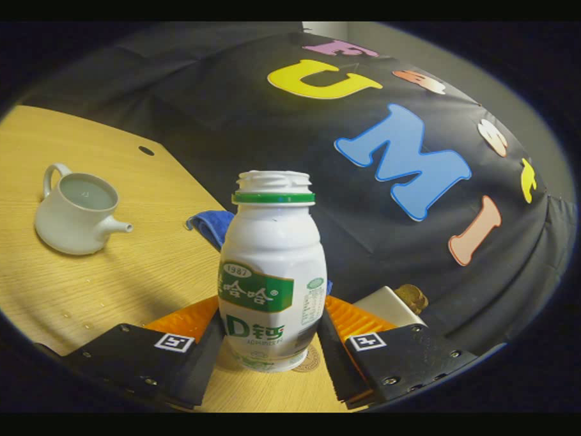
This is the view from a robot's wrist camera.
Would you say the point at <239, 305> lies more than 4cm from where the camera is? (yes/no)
Yes.
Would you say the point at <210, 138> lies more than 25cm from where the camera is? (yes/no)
Yes.
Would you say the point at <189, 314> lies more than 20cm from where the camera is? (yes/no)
No.
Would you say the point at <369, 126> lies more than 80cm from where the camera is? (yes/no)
No.
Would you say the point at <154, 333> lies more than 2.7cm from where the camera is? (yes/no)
Yes.
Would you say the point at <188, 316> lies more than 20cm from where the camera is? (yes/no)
No.
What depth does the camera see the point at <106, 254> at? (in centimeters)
Around 12.2cm.
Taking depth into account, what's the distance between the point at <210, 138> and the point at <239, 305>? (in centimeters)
Around 56.7cm.
